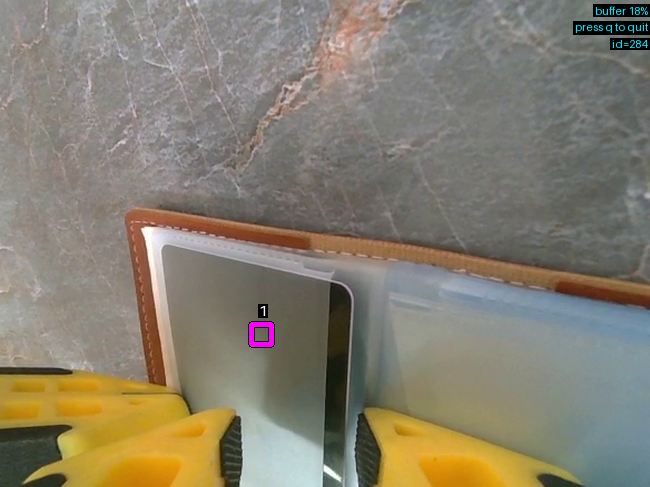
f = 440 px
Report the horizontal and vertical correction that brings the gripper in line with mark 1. It needs 0.9 cm to the left and 1.5 cm up.
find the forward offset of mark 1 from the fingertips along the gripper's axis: 1.4 cm.
